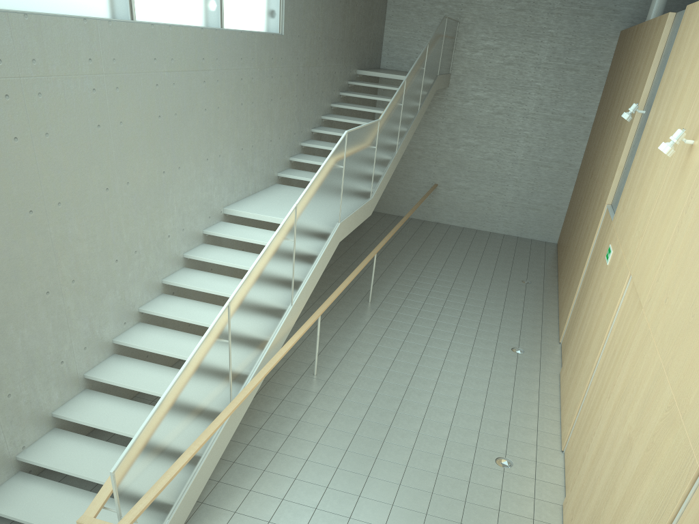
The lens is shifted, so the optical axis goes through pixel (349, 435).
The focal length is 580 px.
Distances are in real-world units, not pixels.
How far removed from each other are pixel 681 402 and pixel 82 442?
468 centimetres

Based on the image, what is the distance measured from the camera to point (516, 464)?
613 centimetres

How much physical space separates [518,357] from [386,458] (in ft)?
11.1

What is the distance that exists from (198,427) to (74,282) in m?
1.82

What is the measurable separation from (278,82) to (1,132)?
509 centimetres

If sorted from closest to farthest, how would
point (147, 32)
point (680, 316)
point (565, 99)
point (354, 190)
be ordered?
point (680, 316)
point (147, 32)
point (354, 190)
point (565, 99)

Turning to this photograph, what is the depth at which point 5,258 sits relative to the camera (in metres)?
4.36

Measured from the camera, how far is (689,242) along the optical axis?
148 inches

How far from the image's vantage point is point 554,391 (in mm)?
7567

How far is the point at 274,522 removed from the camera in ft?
16.6

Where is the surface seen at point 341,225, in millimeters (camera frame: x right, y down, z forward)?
(-97, -2606, 7194)

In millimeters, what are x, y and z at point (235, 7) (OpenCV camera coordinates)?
(-1306, -4888, 6625)

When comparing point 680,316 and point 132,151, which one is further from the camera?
point 132,151

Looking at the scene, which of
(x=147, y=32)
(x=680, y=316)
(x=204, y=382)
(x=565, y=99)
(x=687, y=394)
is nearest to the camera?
(x=687, y=394)

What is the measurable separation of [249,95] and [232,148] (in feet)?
2.48

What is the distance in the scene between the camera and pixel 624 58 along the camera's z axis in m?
9.63

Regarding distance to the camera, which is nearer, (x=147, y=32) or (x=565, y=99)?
(x=147, y=32)

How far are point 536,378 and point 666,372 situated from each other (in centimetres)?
432

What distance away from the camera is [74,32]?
4475 millimetres

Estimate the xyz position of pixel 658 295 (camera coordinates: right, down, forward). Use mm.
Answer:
(2214, -1002, 4158)

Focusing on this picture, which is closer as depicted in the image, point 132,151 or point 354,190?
point 132,151

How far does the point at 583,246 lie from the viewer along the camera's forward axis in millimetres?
8864

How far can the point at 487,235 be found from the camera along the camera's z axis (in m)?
13.6
